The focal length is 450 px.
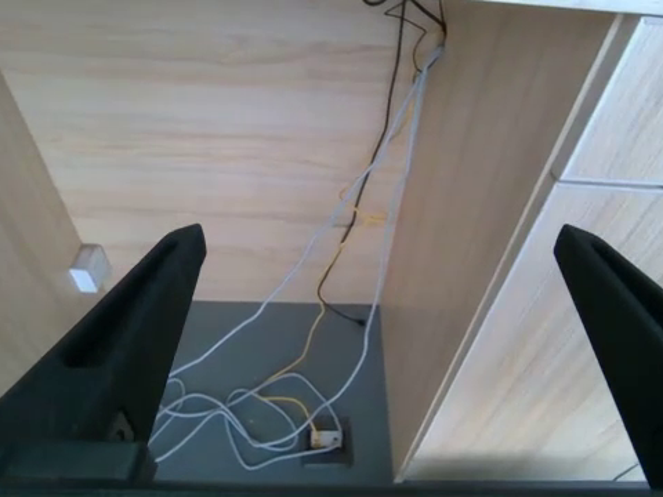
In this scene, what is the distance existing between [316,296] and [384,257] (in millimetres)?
226

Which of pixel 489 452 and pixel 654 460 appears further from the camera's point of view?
pixel 489 452

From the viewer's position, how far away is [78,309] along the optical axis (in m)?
1.102

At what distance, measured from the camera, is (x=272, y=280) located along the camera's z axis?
1.205 meters

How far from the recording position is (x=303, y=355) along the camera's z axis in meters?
1.155

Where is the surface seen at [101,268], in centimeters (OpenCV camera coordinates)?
(-53.7, 4.9, 111.7)

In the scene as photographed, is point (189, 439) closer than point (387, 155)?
No

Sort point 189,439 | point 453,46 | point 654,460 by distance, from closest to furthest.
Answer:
point 654,460
point 453,46
point 189,439

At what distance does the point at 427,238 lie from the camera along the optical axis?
30.53 inches

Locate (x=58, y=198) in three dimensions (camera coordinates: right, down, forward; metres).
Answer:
(-0.572, -0.105, 1.010)

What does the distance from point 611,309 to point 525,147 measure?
359 mm

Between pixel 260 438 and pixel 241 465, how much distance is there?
0.067m

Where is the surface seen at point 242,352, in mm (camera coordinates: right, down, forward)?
(-219, 260, 1159)

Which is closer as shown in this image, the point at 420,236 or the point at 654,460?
the point at 654,460

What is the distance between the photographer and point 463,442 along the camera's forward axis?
74.0cm

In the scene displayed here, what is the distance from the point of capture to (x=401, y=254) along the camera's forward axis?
986 mm

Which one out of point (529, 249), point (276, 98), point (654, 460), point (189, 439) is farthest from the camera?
point (189, 439)

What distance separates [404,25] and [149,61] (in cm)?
43.3

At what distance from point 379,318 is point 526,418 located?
589mm

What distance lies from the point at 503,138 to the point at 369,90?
406 mm

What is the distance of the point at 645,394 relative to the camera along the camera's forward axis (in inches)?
3.57

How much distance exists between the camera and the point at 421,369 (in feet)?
2.524

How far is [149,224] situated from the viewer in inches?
42.42
